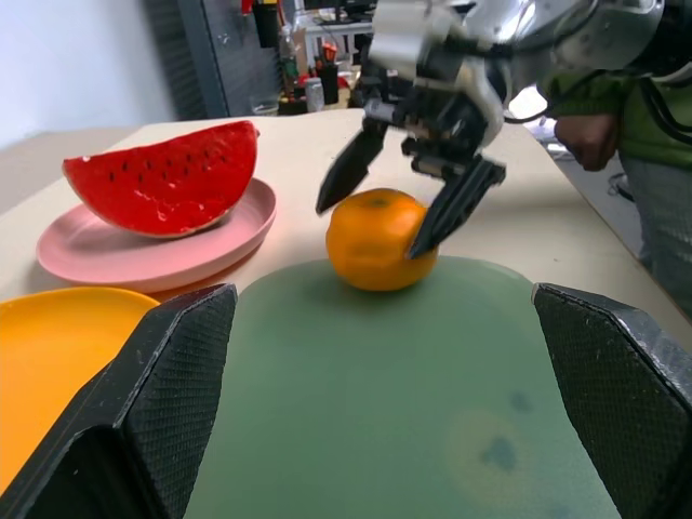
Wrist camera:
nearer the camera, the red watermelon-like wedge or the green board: The green board
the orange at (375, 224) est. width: 2.3 inches
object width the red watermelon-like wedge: 3.1 inches
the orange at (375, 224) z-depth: 10.0 inches
